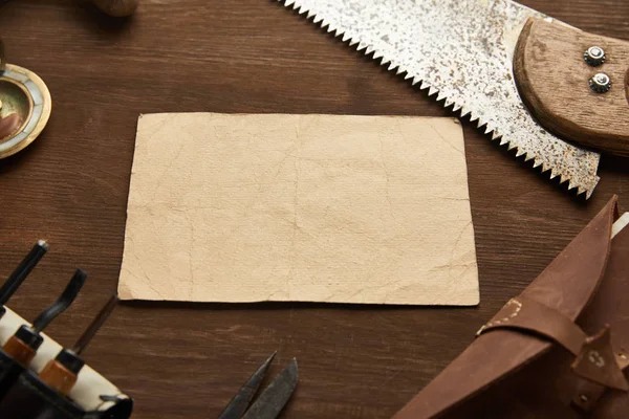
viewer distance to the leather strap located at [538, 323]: 56.5 cm
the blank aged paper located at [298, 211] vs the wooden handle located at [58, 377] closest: The wooden handle
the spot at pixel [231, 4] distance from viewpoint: 72.3 cm
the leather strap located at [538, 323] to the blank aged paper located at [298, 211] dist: 17.5 cm
